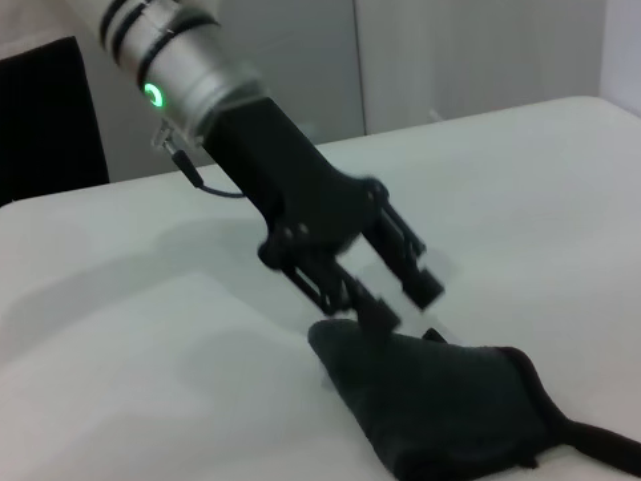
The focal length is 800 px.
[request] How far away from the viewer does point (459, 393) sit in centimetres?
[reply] 41.0 cm.
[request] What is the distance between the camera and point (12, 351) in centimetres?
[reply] 51.7 cm.
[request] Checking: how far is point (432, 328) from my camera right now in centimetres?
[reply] 48.5 cm.
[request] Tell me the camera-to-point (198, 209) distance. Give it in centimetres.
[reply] 67.3 cm.
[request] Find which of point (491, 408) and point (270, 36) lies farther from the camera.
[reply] Point (270, 36).
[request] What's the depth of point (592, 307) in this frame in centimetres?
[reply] 50.5 cm.
